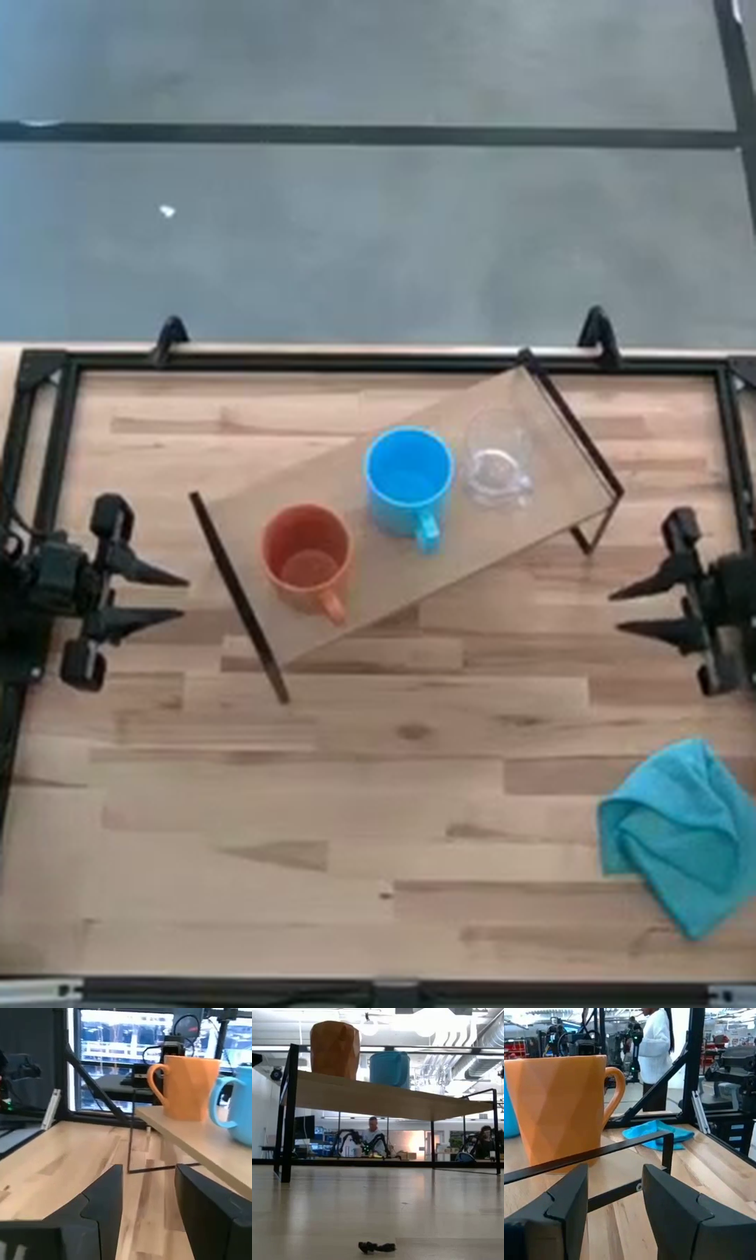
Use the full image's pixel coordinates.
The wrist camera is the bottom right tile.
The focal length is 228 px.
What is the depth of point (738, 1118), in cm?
78.9
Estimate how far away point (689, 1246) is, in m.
0.064
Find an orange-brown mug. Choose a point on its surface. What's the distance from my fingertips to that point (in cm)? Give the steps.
Where the fingertips would meet: at (619, 1175), depth ≈ 11.0 cm
Orange-brown mug: at (560, 1099), depth ≈ 17.4 cm
Forward = object depth − fingertip depth = 17.4 − 11.0 = 6.4 cm
Right of the fingertips ≈ -3.9 cm
Down from the fingertips ≈ -4.7 cm
Straight-line distance = √(forward² + right² + down²) = √(6.4² + (-3.9)² + (-4.7)²) = 8.8 cm
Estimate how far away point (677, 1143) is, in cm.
62.4
